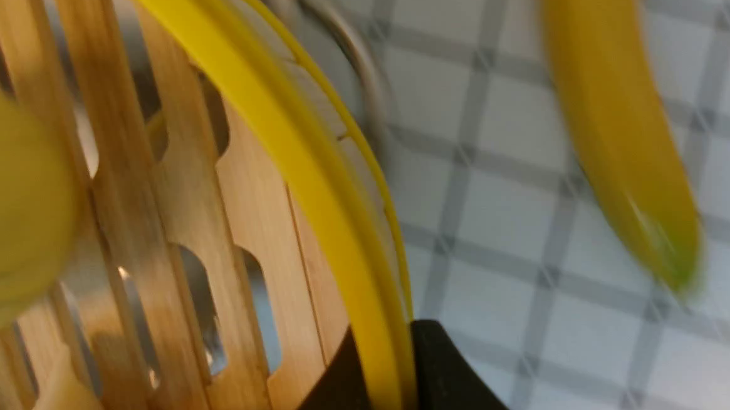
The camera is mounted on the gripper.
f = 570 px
How far apart are the spot at pixel column 669, row 75 and the spot at pixel column 591, row 30 in real space, point to point? A rough figure will do. Write numbers in words.
Answer: five centimetres
Estimate the real-world distance between the spot at pixel column 667, row 63 and the spot at pixel column 515, row 263. A rough figure will do. Write numbers in words.
Answer: ten centimetres
How far is the spot at pixel column 516, row 214 from where the picture was taken? A rough figure will do. Write numbers in words.
Answer: twenty-five centimetres
The spot at pixel column 101, row 91 closer than 20 centimetres to the lens?
Answer: yes
Less than 45 centimetres between the lens and the spot at pixel column 667, row 63?
Answer: yes
Estimate how far from the lens the spot at pixel column 672, row 290 is. A rough figure will do. Write numbers in words.
Answer: twenty-three centimetres
Okay, the spot at pixel column 515, row 263 versus the spot at pixel column 591, row 30: which one's closer to the camera?
Answer: the spot at pixel column 591, row 30
Give me the range from the camera to the spot at pixel column 669, row 75. A rough figure will do. Write numbers in words.
Answer: twenty-four centimetres
